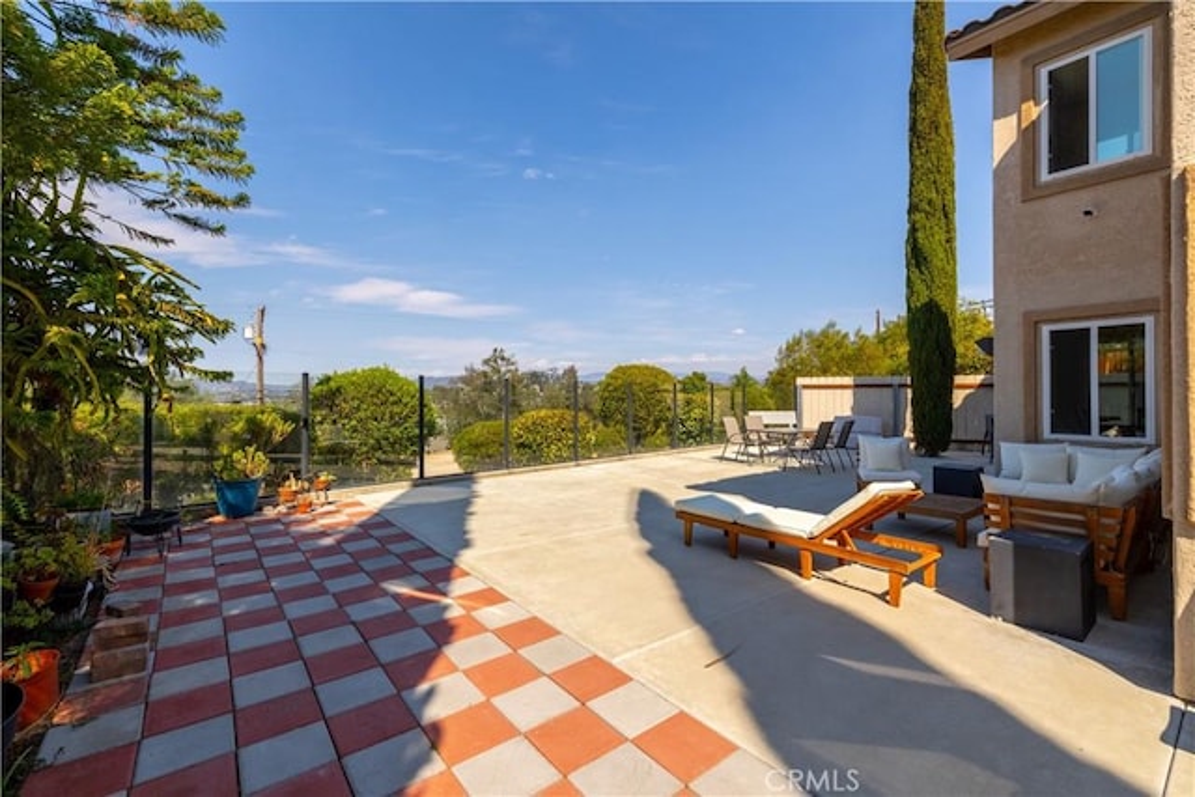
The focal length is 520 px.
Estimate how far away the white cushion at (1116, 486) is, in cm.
368.8
